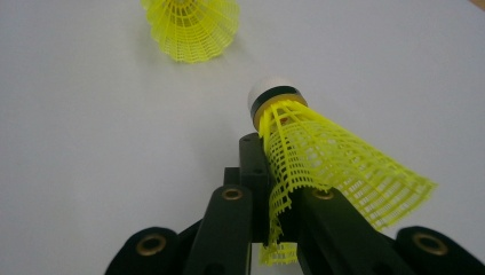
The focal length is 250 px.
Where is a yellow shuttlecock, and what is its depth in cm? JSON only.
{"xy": [195, 24], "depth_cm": 20.6}
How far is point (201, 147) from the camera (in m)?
0.160
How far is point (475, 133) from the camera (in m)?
0.193
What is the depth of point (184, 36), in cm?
20.3
